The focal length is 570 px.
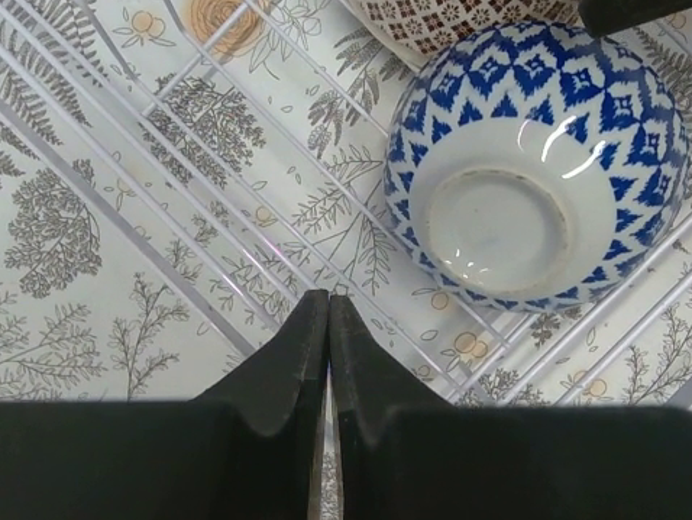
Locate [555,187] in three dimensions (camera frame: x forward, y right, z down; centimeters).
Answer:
(17.7, 6.5, -2.3)

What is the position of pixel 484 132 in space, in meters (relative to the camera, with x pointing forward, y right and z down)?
(0.184, 0.045, -0.041)

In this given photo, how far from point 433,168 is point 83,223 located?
18.8cm

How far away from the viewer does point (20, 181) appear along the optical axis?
28.6cm

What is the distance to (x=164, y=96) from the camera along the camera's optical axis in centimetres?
27.9

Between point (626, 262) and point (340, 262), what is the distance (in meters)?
0.130

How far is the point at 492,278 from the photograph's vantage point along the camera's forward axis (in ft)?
0.649

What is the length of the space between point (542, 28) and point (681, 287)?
15.2cm

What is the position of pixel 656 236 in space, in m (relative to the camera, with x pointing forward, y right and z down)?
(0.197, 0.107, -0.008)

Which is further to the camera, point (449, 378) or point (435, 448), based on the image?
point (449, 378)

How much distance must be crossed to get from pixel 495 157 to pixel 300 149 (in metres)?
0.119

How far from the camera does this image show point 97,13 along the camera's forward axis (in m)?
0.277

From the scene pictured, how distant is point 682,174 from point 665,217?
0.056ft

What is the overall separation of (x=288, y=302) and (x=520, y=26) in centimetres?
16.2

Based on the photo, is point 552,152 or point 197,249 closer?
point 552,152

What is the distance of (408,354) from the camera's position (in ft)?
0.929

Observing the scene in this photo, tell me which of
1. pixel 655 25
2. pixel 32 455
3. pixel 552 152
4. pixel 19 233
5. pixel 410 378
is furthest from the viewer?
pixel 19 233

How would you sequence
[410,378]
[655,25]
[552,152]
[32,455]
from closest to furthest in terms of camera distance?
1. [32,455]
2. [410,378]
3. [552,152]
4. [655,25]

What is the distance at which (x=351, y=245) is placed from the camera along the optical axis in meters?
0.280

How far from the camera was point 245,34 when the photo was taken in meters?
0.274

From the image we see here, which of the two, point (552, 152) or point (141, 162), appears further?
point (141, 162)

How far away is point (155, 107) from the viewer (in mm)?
280

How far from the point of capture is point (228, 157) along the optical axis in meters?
0.280
